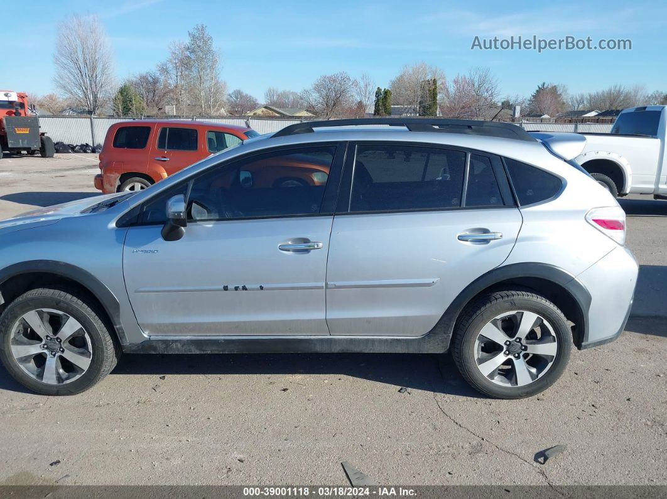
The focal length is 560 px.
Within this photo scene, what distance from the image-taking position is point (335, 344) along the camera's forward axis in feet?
12.5

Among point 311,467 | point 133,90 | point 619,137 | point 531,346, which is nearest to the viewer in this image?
point 311,467

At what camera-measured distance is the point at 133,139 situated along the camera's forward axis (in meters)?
10.6

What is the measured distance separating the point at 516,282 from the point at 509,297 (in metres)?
0.19

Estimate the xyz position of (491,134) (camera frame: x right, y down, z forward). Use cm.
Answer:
(114, -83, 402)

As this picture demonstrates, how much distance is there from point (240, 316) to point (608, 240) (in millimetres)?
2500

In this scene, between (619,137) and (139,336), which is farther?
(619,137)

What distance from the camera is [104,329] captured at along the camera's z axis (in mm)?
3801

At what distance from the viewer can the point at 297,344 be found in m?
3.80

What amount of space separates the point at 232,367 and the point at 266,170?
1577 mm

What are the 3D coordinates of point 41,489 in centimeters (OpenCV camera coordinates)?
(-154, 127, 296)

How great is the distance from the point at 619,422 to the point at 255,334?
2427 mm

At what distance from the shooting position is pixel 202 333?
3.83 metres

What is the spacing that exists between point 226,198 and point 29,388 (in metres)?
1.95

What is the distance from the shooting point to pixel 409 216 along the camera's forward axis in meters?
3.68

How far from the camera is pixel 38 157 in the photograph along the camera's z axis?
26547mm

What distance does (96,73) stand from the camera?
52.8 meters

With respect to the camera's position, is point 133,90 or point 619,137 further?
point 133,90

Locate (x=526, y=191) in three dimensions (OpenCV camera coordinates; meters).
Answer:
(1.29, -0.39, 3.75)

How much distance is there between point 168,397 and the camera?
3.91 m

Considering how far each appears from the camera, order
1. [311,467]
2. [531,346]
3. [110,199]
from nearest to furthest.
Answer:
1. [311,467]
2. [531,346]
3. [110,199]

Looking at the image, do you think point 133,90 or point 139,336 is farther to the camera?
point 133,90

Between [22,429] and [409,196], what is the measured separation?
289cm
